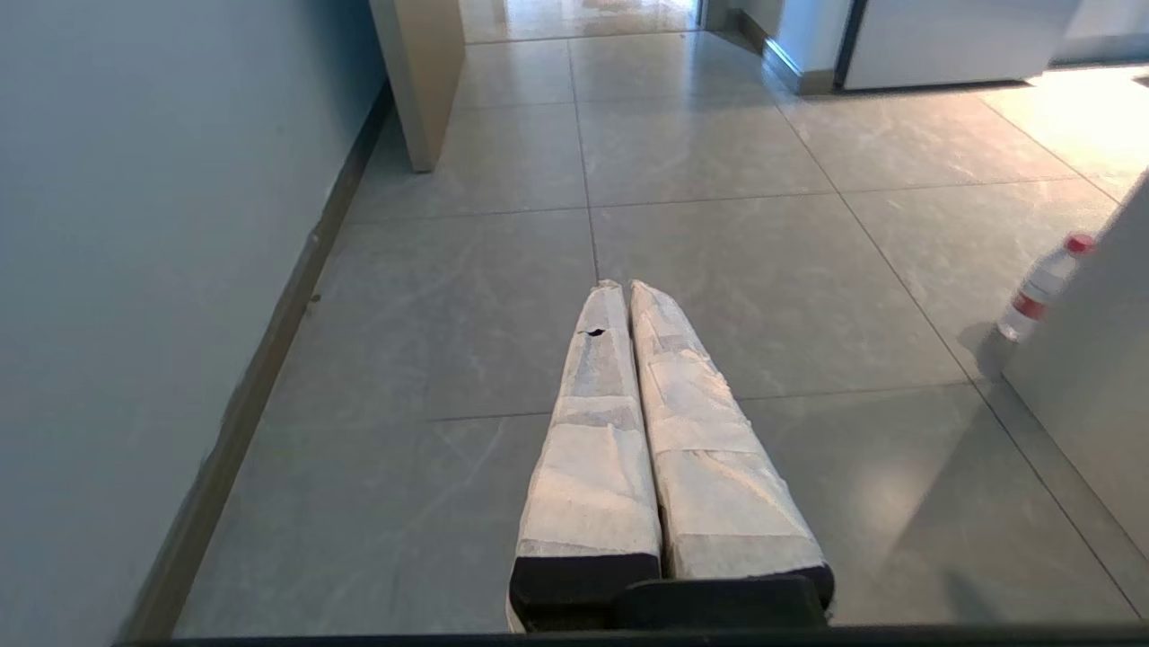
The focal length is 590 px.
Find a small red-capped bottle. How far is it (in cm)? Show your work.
Position in the image: (1041, 288)
Edges: (1003, 336), (1081, 233)
Apparent size = √((1081 − 1003)² + (336 − 233)²) = 129 px
Actual size ≈ 21.2 cm
Depth = focal length × actual size / apparent size = 590 × 21.2 / 129 = 97.0 cm
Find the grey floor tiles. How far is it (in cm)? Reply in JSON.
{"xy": [763, 270], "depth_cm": 121.6}
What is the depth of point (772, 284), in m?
1.186
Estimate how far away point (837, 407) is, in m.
0.958
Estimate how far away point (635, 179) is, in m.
1.501
